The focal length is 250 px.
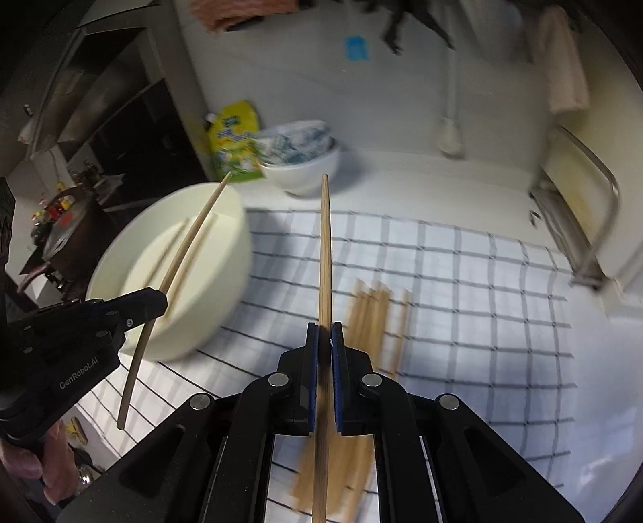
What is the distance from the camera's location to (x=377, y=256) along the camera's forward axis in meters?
0.299

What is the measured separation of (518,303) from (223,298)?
33.3 cm

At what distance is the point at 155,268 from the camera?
33.1 cm

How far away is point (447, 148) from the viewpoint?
13.42 inches

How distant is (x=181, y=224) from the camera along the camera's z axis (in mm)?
389

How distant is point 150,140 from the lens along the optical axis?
40.1cm

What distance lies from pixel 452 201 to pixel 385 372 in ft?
0.958

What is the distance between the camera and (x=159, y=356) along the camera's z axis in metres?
0.220

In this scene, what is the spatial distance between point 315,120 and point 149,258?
0.368 m

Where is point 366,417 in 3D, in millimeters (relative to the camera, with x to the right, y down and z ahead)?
(13, 44, 66)

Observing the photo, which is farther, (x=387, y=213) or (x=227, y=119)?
(x=227, y=119)

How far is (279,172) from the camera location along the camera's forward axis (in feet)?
1.132

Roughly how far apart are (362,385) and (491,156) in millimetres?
457

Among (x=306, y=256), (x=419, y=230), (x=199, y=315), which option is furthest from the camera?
(x=306, y=256)

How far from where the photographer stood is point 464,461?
40mm

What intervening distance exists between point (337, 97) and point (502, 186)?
34.1 cm

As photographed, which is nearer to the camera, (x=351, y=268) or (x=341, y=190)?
(x=351, y=268)

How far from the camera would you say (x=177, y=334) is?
208mm

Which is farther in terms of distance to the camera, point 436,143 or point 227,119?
point 227,119

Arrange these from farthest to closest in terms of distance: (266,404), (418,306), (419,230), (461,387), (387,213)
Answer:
(387,213) → (419,230) → (418,306) → (461,387) → (266,404)

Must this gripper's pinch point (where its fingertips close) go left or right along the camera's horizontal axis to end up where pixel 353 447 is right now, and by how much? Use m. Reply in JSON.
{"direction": "right", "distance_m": 0.025}

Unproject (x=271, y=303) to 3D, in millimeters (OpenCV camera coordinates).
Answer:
(-60, 34, 283)

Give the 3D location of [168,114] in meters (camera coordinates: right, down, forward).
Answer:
(-0.307, -0.319, 0.342)

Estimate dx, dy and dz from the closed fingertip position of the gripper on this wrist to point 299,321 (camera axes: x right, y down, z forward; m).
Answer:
(-0.026, 0.014, 0.135)

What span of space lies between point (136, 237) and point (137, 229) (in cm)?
1.5

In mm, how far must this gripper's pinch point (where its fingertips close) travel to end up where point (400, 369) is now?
122

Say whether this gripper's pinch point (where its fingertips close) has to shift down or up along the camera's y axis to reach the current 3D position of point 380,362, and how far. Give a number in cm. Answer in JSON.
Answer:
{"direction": "down", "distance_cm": 4.7}
